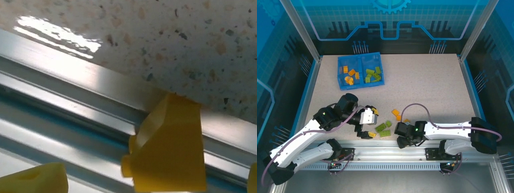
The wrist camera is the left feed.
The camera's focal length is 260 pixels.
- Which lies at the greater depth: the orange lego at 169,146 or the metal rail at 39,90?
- The metal rail.
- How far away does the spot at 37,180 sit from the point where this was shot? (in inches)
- 3.2 in.
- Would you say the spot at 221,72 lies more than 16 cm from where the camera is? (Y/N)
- N.
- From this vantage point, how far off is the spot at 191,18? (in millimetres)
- 89 mm.
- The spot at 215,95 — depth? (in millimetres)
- 98 mm.
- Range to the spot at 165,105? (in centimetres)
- 10.6 cm.
